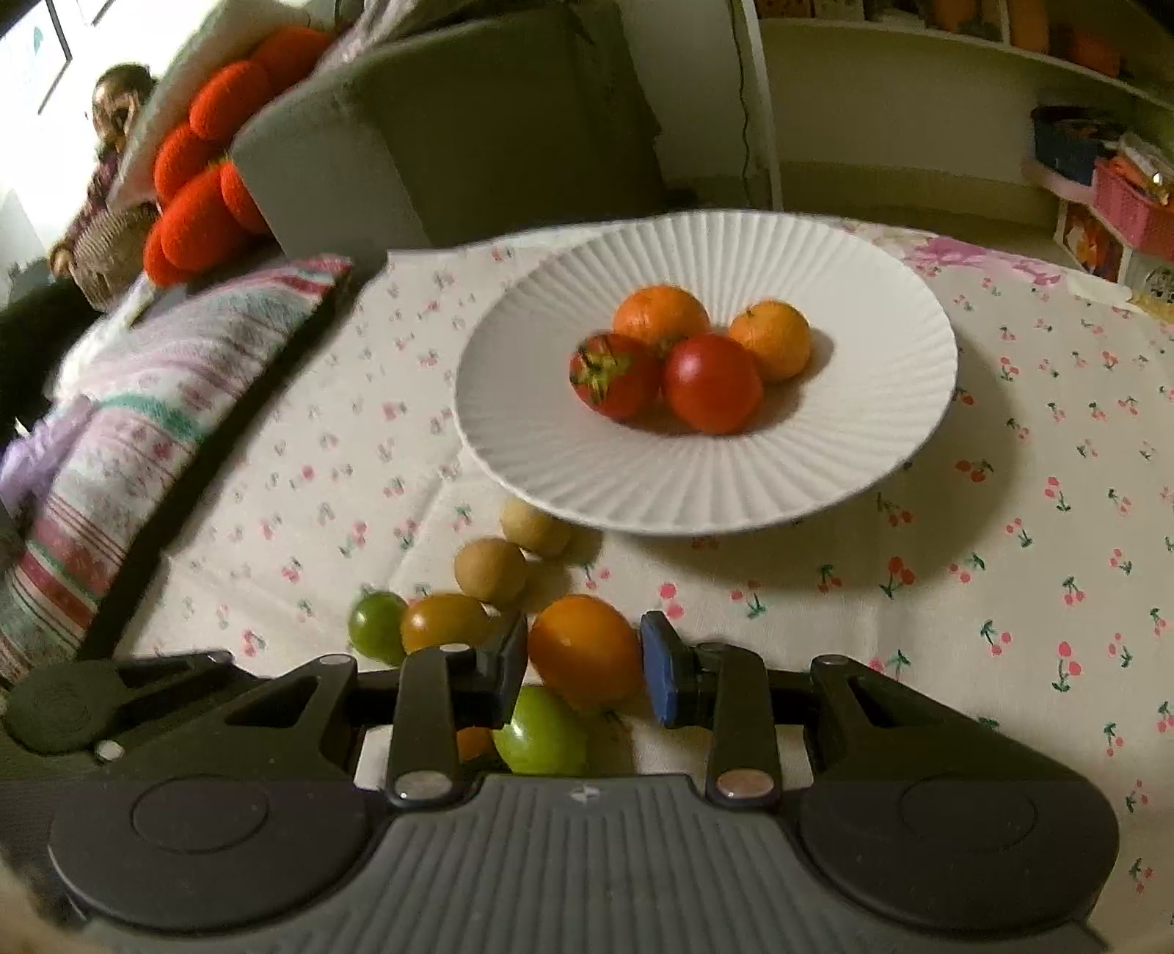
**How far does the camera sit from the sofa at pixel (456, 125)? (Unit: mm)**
382 mm

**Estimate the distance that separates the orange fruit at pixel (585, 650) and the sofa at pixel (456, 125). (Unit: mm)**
452 mm

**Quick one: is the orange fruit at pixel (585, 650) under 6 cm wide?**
Yep

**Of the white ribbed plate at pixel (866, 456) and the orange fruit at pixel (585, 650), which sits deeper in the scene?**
The white ribbed plate

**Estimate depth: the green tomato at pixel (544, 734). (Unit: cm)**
14.3 cm

